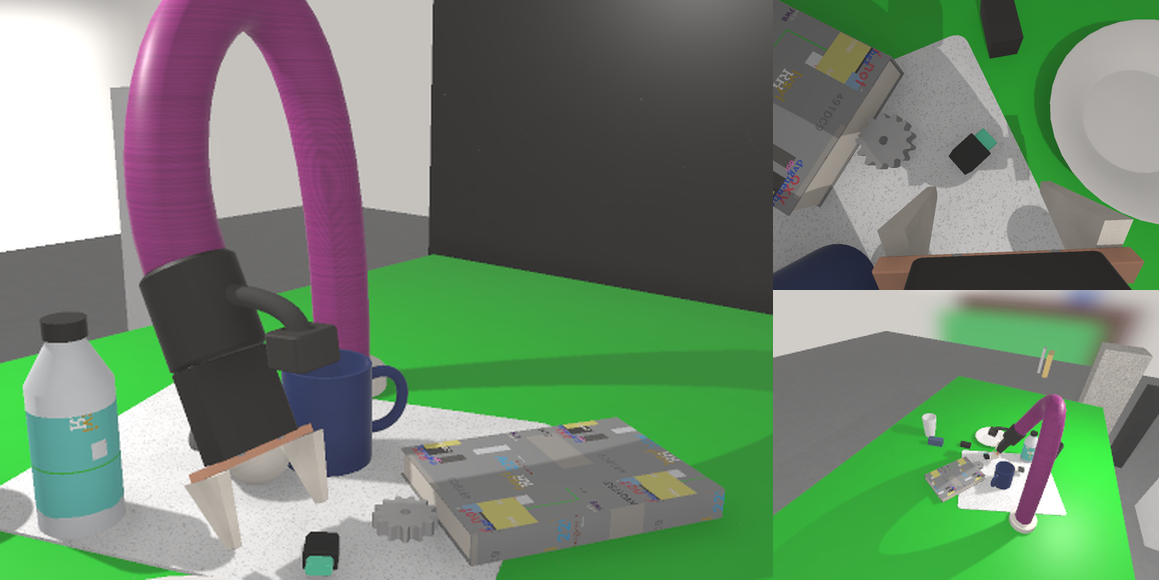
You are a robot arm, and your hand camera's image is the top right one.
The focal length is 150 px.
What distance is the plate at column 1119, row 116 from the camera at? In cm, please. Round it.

around 13 cm

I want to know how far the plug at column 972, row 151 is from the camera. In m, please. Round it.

around 0.12 m

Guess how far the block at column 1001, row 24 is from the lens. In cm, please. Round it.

around 13 cm

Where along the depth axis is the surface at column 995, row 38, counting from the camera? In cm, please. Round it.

around 13 cm

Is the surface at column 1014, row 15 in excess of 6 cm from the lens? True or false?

true

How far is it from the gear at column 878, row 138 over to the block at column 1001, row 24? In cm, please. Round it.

around 14 cm

